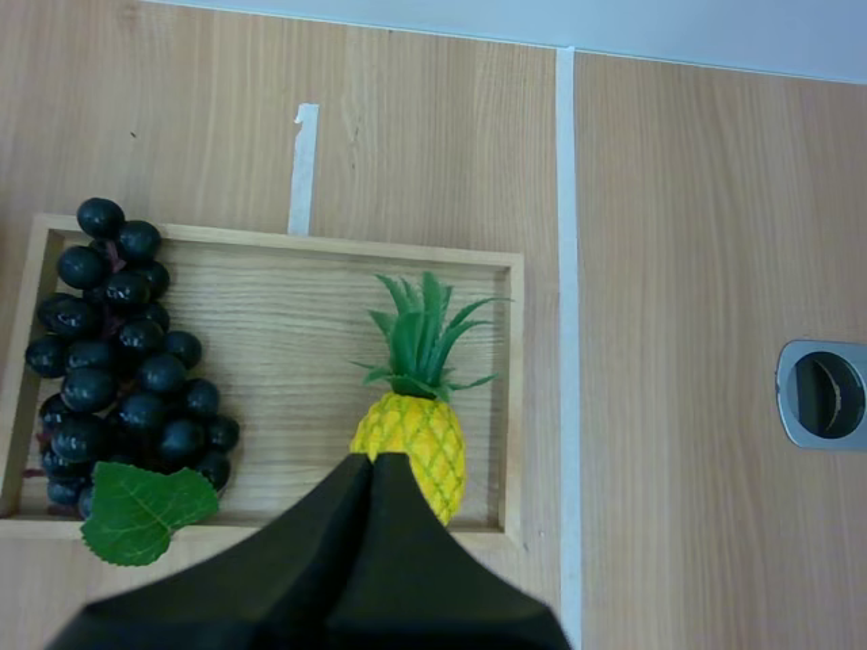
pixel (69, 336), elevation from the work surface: 47 mm
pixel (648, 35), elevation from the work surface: 19 mm
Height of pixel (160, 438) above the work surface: 51 mm
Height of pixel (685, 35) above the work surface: 23 mm
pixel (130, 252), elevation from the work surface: 39 mm
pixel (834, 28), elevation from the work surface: 41 mm
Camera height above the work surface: 305 mm
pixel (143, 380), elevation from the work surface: 49 mm
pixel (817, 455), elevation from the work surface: 0 mm
